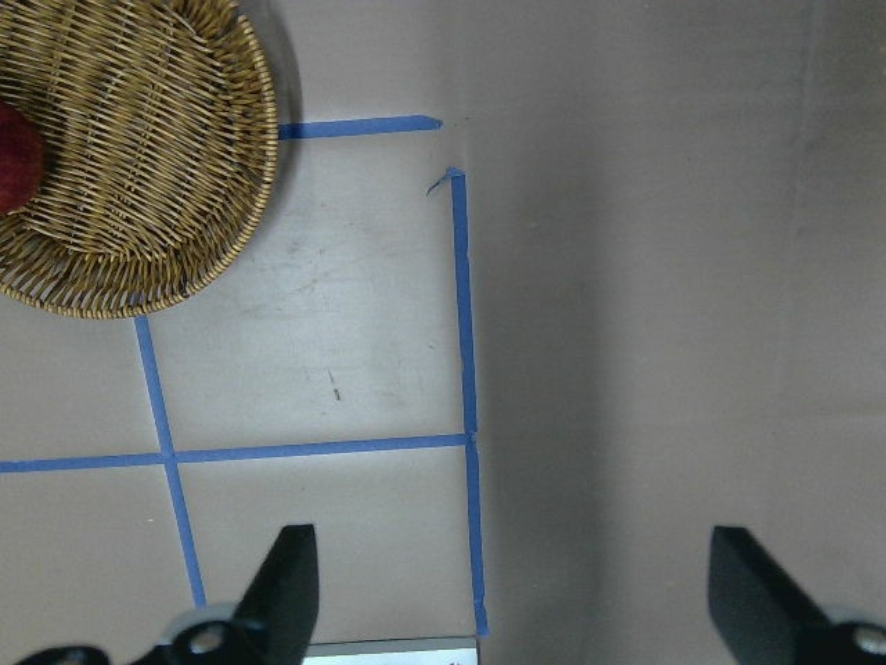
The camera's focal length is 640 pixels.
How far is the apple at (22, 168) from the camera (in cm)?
39.1
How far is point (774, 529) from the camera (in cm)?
53.0
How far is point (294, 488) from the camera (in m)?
0.51
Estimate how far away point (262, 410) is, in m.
0.49
